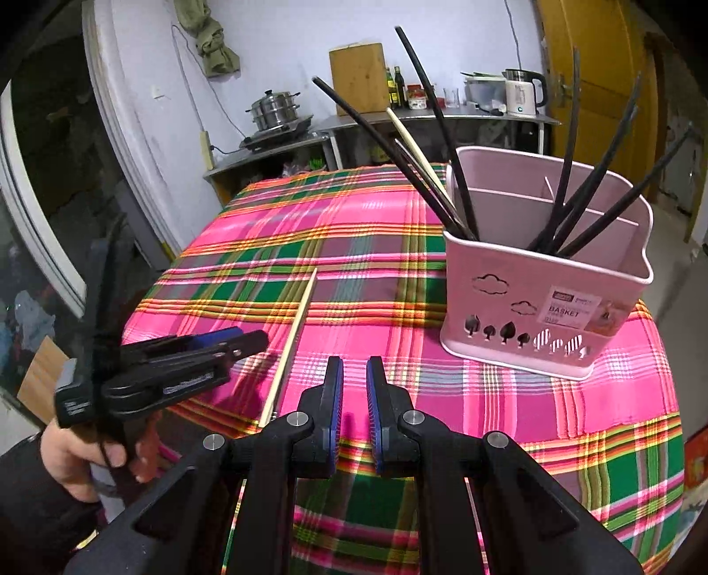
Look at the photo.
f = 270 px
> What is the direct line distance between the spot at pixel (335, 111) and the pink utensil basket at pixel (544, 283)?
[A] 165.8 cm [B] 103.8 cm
A
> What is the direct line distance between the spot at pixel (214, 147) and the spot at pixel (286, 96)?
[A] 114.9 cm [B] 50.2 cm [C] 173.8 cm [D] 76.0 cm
B
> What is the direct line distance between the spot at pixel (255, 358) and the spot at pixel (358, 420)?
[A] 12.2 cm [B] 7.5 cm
A
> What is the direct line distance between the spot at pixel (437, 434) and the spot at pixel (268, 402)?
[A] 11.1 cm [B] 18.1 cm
B
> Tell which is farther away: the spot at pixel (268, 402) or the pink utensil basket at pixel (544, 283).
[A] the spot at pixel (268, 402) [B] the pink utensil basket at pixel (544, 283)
A
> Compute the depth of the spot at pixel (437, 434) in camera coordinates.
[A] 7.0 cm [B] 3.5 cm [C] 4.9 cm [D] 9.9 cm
A
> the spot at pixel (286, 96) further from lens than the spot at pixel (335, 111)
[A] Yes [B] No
B
